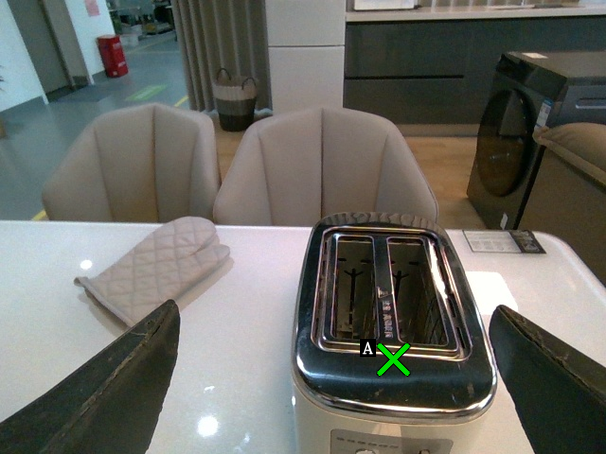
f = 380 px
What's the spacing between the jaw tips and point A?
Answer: 19.2 cm.
